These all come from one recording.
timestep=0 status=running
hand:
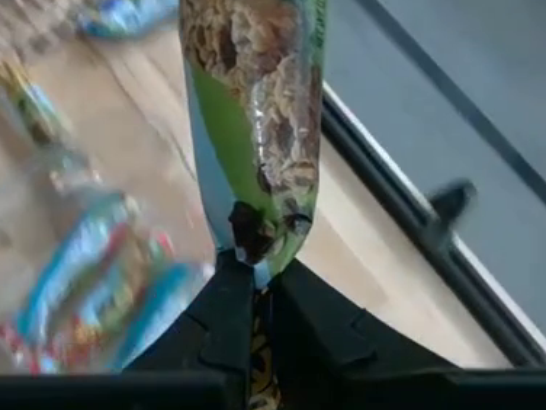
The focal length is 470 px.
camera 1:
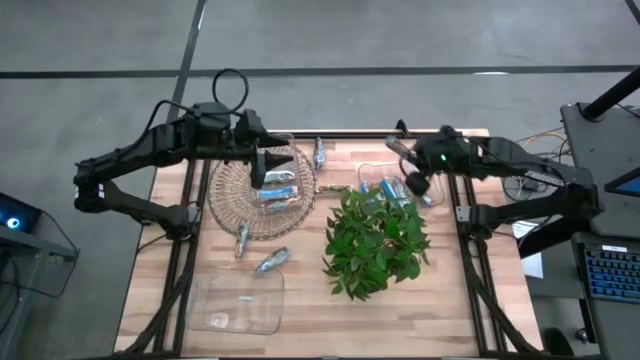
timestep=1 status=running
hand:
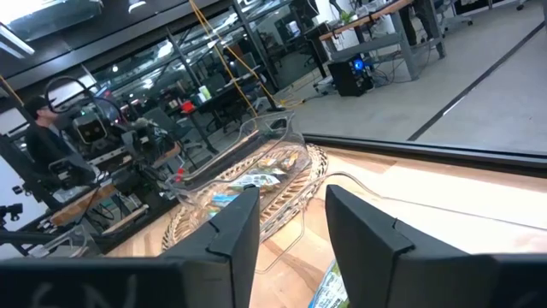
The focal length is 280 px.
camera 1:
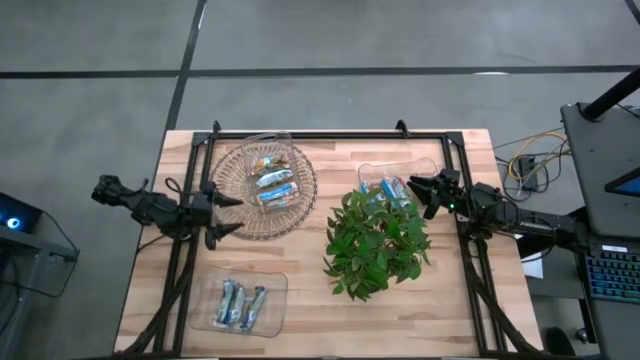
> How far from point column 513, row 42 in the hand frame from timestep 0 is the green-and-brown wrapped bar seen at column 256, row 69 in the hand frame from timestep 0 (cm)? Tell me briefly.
About 217.0 centimeters apart.
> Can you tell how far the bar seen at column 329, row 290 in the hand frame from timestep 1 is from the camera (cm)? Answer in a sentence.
The camera is 25.0 centimeters from the bar seen at column 329, row 290 in the hand frame from timestep 1.
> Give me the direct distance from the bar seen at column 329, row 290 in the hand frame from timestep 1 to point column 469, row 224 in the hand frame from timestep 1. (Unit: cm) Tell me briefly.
Somewhere around 15.6 centimeters.
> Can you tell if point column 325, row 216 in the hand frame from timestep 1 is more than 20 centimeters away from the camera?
Yes
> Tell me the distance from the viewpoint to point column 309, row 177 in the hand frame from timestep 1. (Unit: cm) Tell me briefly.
50.9 centimeters or so.
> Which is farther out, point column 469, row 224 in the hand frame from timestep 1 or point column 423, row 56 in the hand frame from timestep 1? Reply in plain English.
Point column 423, row 56 in the hand frame from timestep 1, I'd say.
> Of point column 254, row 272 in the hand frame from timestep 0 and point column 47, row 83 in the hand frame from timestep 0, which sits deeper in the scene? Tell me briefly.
point column 47, row 83 in the hand frame from timestep 0
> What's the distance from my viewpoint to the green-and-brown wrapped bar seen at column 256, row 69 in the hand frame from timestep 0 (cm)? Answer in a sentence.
The camera is 9.3 centimeters from the green-and-brown wrapped bar seen at column 256, row 69 in the hand frame from timestep 0.
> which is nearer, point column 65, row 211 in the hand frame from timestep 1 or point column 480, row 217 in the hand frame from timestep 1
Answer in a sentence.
Point column 480, row 217 in the hand frame from timestep 1 is in front.
